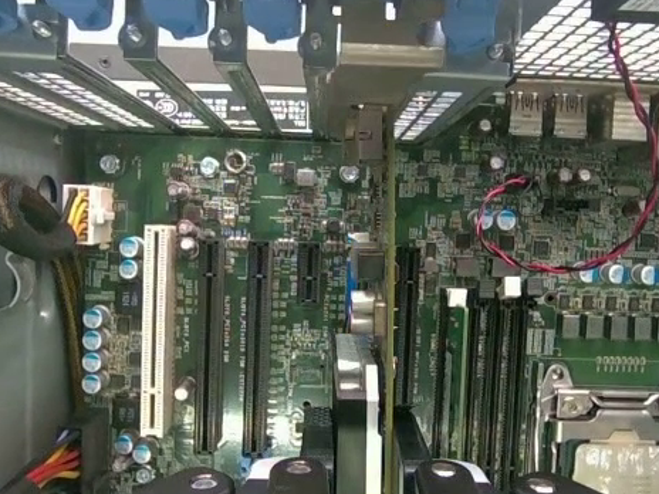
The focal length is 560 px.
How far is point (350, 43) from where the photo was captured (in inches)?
4.84

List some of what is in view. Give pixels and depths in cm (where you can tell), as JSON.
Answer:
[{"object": "processor socket", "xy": [621, 427], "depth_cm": 23.5}, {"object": "green motherboard", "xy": [296, 213], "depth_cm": 23.6}, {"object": "red cable", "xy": [655, 169]}, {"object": "gpu", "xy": [360, 385]}]

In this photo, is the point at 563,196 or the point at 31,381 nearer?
the point at 31,381

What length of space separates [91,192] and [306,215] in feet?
0.277

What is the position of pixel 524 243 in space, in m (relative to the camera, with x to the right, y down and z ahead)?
(0.083, -0.001, 0.236)

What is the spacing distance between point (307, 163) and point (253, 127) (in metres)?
0.030

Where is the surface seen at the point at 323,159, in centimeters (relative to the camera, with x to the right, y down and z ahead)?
(-0.3, -3.7, 23.6)

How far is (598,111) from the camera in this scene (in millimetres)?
215

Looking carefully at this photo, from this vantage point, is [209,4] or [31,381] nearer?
[209,4]

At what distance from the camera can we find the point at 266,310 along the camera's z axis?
23.6 centimetres

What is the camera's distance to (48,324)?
22.3 centimetres

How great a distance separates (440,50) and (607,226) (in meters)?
0.151

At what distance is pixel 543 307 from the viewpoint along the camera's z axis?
237 millimetres

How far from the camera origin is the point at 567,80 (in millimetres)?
200

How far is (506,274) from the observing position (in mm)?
233

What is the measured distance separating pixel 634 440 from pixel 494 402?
0.202ft

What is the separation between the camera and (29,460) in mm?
210
